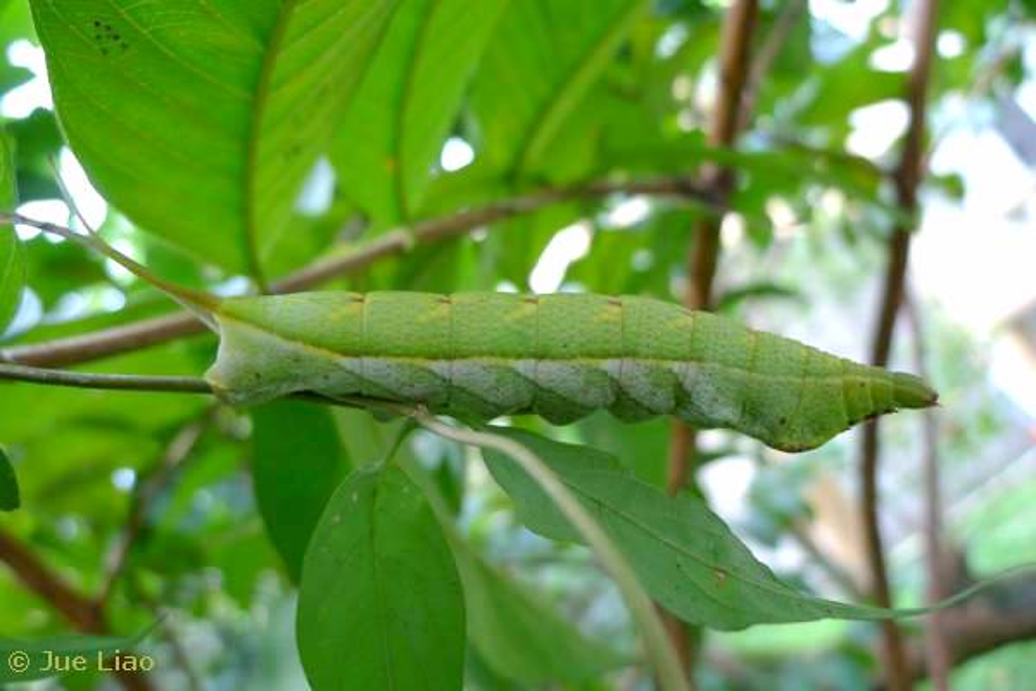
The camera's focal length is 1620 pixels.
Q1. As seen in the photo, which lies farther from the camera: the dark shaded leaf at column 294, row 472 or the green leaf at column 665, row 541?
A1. The dark shaded leaf

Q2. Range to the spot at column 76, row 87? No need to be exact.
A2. Around 17cm

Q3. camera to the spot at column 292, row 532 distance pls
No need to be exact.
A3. Around 19cm

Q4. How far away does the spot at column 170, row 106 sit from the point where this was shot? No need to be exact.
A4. Around 18cm

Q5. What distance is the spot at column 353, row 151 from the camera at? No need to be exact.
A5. Around 23cm

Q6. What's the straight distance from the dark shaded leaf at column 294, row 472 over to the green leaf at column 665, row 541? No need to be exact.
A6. Around 6cm

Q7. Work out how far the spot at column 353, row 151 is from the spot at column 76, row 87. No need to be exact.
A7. Around 7cm

